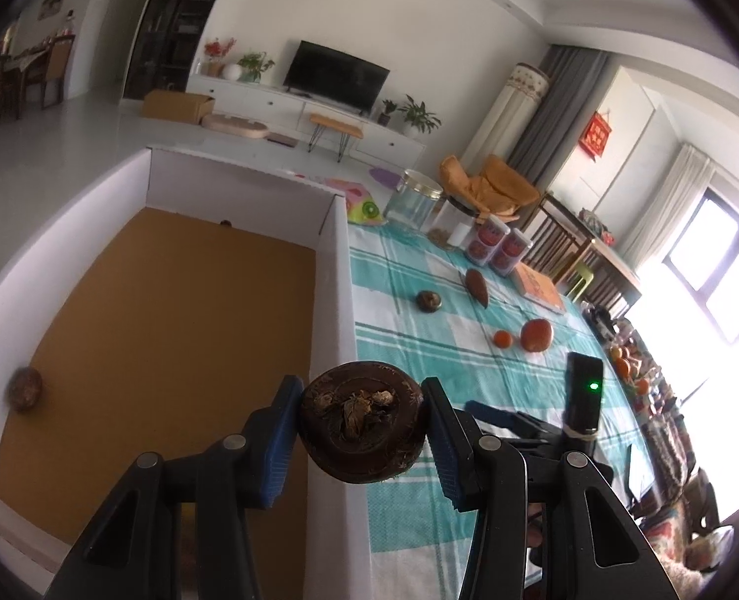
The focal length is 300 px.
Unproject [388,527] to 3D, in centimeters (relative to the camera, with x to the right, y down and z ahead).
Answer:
(1.9, 20.4, 21.9)

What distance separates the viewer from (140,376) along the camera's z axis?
20.7 centimetres

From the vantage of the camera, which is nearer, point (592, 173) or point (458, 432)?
point (458, 432)

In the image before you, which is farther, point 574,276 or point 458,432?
point 574,276

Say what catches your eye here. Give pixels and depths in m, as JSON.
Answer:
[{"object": "desk", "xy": [413, 497], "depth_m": 0.250}, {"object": "white box", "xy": [336, 294], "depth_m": 0.261}, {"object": "cardboard floor", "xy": [166, 334], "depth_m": 0.249}]

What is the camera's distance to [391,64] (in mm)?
2179

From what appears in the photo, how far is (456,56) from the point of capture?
2125mm

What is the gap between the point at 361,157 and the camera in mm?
2625

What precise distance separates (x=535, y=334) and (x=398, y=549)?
45.1 centimetres

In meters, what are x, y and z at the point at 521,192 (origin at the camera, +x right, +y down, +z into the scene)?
(1.281, -0.907, 2.225)

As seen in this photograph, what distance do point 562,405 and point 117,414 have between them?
651mm

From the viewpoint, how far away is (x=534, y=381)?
481mm

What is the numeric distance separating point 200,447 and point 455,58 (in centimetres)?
323.7

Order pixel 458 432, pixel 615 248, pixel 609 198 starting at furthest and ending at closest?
pixel 615 248 → pixel 609 198 → pixel 458 432

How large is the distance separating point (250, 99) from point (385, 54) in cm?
127.9

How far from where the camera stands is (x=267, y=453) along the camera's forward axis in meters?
0.071

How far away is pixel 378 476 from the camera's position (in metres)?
0.089

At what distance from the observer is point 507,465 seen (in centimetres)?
6.5
